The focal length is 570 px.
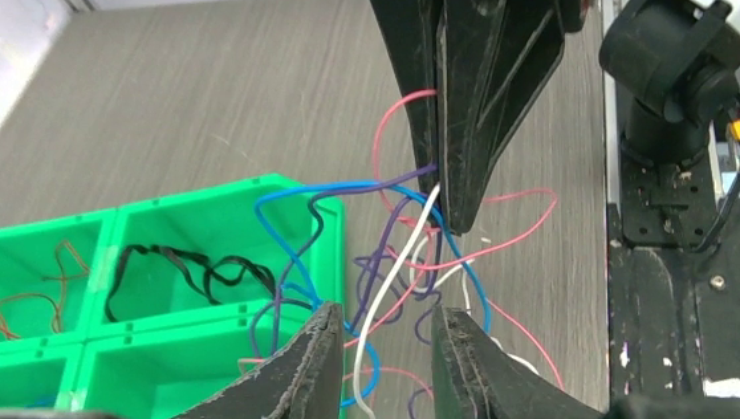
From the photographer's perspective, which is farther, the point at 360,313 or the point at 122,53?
the point at 122,53

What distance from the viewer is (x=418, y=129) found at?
0.19m

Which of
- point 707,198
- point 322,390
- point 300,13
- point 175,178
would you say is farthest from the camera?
point 300,13

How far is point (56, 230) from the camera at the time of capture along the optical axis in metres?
0.50

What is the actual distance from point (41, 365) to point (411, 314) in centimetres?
27.8

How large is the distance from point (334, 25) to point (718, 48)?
0.44 meters

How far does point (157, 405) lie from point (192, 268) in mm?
124

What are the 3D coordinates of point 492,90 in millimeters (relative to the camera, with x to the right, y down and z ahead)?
(41, -39, 190)

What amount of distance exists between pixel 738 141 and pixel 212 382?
0.47 metres

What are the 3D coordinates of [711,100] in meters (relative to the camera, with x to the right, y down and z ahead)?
(0.228, -0.073, 0.371)

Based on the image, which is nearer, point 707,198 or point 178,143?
point 707,198

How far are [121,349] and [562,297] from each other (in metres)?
0.33

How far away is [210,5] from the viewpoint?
0.78 m

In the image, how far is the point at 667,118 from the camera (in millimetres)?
386

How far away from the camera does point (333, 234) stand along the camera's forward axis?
18.57 inches

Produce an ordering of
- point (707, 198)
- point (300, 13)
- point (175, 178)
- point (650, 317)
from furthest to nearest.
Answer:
point (300, 13), point (175, 178), point (707, 198), point (650, 317)

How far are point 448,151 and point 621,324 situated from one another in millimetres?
292

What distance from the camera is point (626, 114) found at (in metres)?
0.49

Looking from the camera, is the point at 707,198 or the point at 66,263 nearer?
the point at 707,198

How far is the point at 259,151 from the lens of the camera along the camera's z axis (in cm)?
60.2

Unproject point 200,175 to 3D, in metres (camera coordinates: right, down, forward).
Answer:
(-0.172, -0.034, 0.603)

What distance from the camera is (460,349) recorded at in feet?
0.35

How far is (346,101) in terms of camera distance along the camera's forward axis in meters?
0.61
